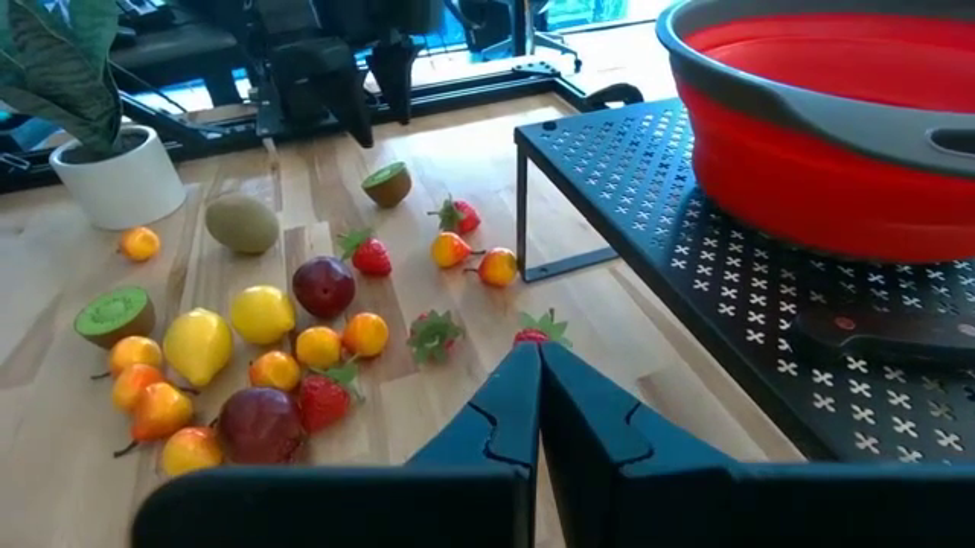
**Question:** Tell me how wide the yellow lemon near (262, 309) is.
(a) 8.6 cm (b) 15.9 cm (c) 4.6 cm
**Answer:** c

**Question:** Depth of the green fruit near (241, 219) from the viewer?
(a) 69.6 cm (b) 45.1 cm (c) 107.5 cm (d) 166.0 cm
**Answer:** b

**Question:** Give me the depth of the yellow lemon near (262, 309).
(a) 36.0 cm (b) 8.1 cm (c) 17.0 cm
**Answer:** a

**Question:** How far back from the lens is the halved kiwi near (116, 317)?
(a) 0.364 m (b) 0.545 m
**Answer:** a

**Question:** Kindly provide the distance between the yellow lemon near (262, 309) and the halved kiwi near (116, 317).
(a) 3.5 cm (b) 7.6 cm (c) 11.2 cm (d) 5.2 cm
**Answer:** c

